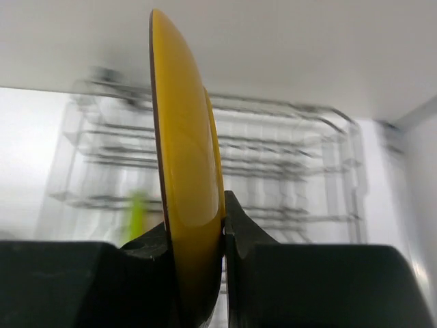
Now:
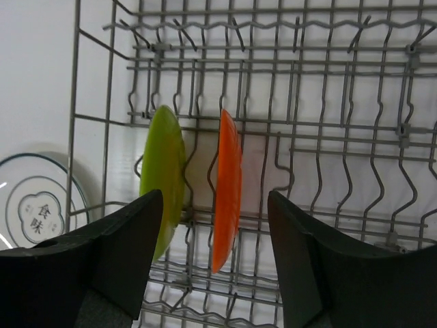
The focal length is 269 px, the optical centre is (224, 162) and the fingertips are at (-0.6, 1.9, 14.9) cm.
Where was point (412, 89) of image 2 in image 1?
[285, 187]
